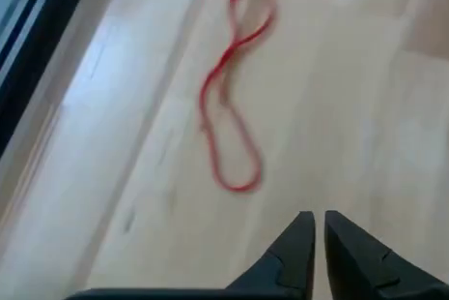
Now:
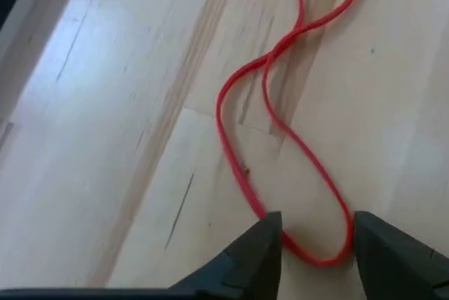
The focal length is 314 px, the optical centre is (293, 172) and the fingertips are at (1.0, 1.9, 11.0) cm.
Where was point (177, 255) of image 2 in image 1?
[158, 190]
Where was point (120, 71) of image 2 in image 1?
[130, 70]
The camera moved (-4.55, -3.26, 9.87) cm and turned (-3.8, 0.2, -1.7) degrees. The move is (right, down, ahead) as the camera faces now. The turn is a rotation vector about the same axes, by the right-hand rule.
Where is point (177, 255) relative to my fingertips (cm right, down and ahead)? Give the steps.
In image 1: (158, 190)
Lens distortion: small
With the camera's turn undone = (158, 190) rotated by (3.8, -0.2, 1.7) degrees = (157, 165)
Disparity in y = 165 - 255 = -90 px
Pixels from centre = 165 - 172 = -7 px
Depth = (focal length * move down - pixels from centre * move ahead) / disparity = (314 * (-3.26) - (-7) * 9.87) / (-90) = (-1023.64 - (-69.09)) / (-90) = -954.55 / (-90) = 10.6 cm
Right of the camera = (x - centre x) * depth / focal length = (177 - 293) * 10.6 / 314 = -3.9 cm
Down from the camera = (y - centre y) * depth / focal length = (255 - 172) * 10.6 / 314 = 2.8 cm
From the fingertips = (right, down, depth) - fingertips = (-3.9, 2.8, 10.6) - (1.0, 1.9, 11.0) = (-4.9, 0.9, -0.4) cm
Would the fingertips close on that exact spot? maybe
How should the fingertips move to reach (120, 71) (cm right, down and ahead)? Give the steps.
In image 1: (130, 70)
Lens distortion: too large to triangulate
Estimated depth ≈ 10.9 cm
Right of the camera = (x - centre x) * depth / focal length = (120 - 293) * 10.9 / 314 = -6.0 cm
Down from the camera = (y - centre y) * depth / focal length = (71 - 172) * 10.9 / 314 = -3.5 cm
From the fingertips = (right, down, depth) - fingertips = (-6.0, -3.5, 10.9) - (1.0, 1.9, 11.0) = (-7.0, -5.4, -0.1) cm
Would the fingertips close on that exact spot? no
